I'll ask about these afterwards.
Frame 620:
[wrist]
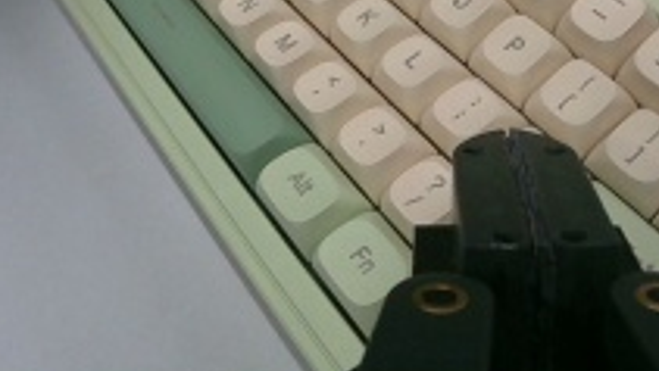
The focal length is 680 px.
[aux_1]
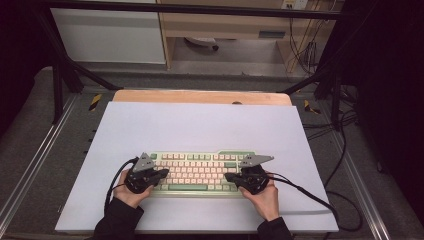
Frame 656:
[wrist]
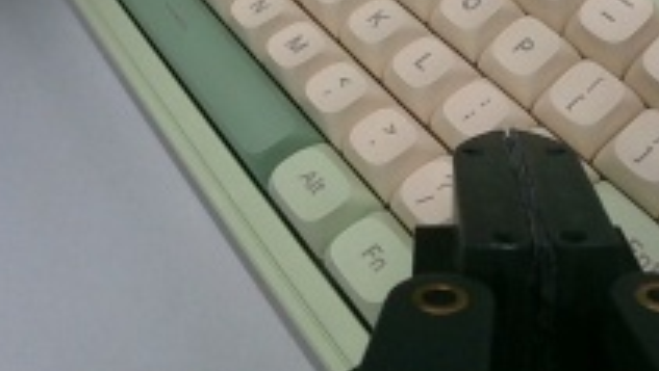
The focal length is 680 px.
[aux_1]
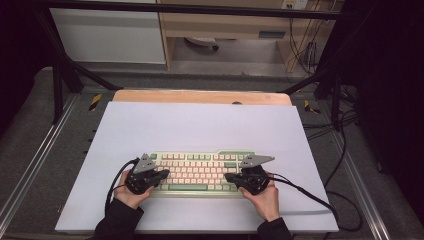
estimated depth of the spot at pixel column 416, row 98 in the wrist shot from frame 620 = 0.15 m
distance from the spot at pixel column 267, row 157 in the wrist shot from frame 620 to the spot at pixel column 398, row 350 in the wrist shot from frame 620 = 0.10 m
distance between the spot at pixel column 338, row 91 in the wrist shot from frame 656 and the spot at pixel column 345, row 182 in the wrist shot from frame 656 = 0.02 m
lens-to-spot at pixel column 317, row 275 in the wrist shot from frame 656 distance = 0.14 m
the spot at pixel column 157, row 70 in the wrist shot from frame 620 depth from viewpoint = 0.19 m
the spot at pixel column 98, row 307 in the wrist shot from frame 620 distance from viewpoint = 0.18 m
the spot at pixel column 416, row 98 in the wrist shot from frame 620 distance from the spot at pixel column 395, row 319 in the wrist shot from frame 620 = 0.09 m
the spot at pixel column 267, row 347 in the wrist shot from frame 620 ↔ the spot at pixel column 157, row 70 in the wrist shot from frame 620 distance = 0.08 m
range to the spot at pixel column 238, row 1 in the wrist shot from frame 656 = 0.18 m
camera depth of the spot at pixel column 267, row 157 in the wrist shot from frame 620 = 0.16 m
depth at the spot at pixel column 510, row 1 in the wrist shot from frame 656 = 0.15 m
